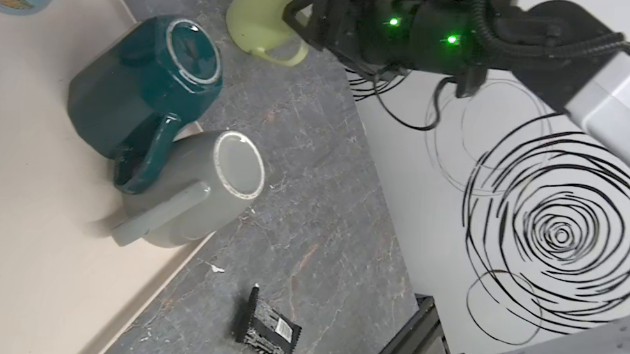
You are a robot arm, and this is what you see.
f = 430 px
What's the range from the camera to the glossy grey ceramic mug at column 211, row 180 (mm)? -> 313
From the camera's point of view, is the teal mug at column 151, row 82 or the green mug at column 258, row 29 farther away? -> green mug
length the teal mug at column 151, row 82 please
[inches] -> 4.9
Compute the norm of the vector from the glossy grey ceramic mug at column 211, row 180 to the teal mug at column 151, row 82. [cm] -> 7.6
